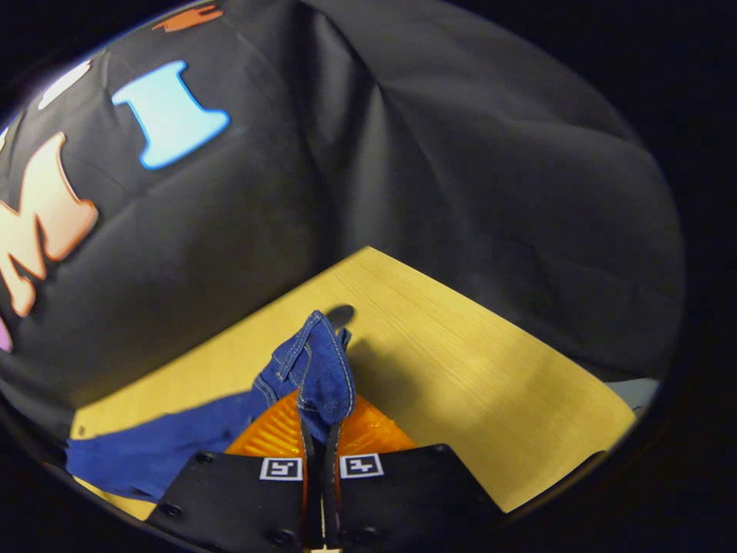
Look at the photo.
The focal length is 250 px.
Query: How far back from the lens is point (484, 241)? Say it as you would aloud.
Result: six hundred thirty-six millimetres
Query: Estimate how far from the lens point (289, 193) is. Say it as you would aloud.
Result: four hundred twenty-two millimetres
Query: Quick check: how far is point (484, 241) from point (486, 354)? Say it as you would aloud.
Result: four hundred eighty-eight millimetres
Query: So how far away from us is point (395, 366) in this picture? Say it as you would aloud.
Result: two hundred sixty-one millimetres
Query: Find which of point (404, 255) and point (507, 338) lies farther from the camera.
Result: point (404, 255)
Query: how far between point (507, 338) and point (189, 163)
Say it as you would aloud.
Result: five hundred forty-seven millimetres
